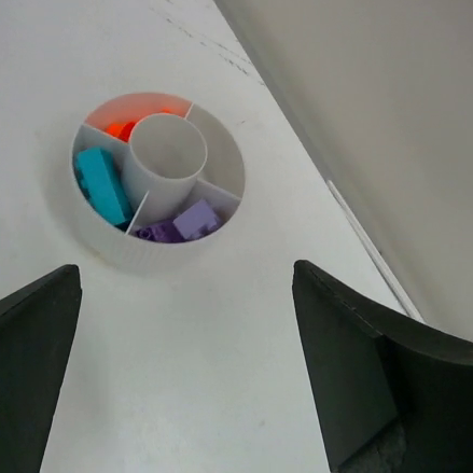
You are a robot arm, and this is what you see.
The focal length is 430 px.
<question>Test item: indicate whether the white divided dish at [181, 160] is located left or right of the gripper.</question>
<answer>Should be left.</answer>
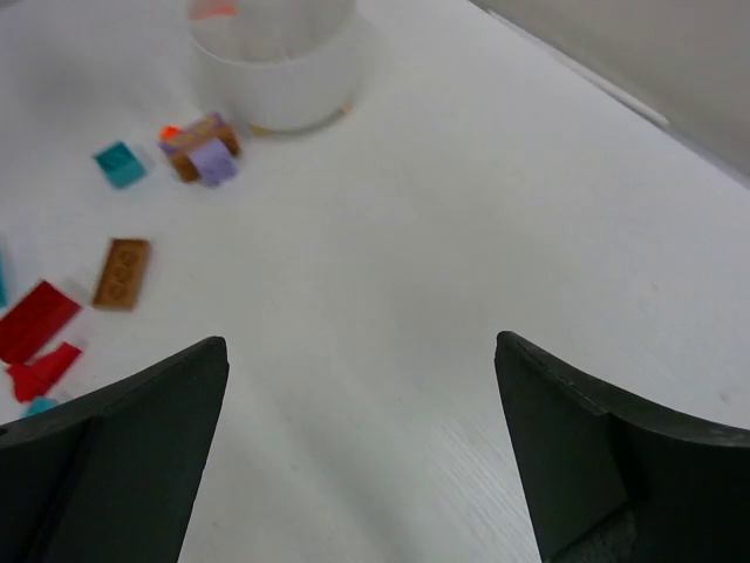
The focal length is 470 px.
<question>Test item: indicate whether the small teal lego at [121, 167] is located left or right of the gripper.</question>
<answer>Should be left.</answer>
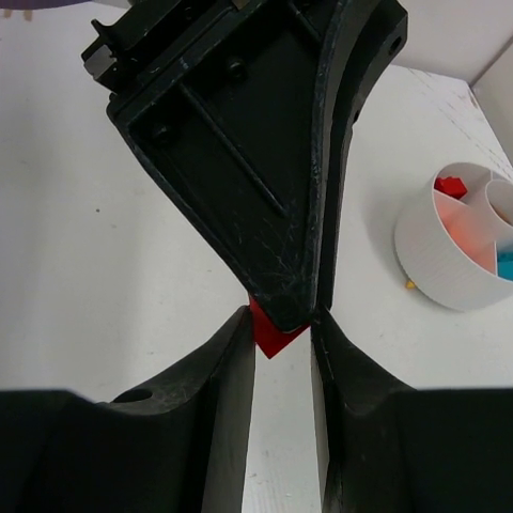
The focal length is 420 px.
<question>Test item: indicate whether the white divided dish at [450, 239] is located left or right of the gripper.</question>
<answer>Should be right.</answer>
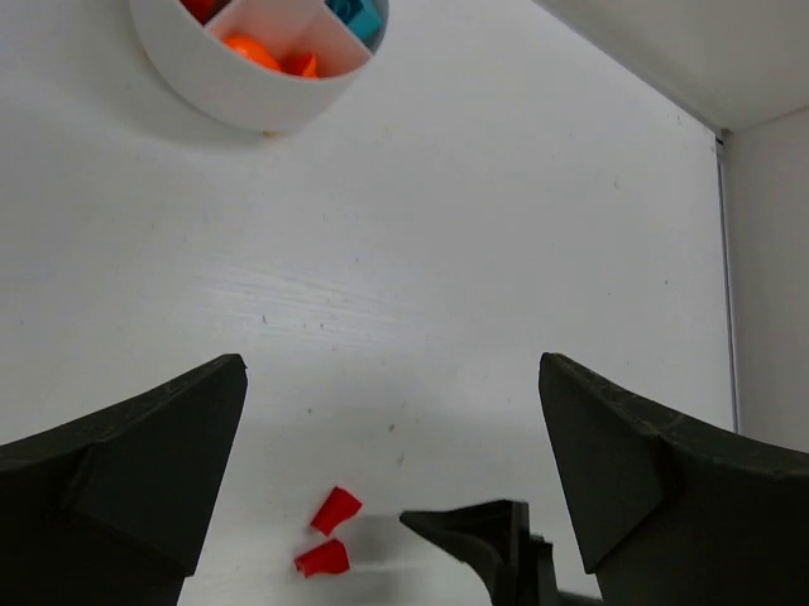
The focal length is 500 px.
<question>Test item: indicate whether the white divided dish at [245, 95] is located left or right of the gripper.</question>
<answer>Should be left.</answer>
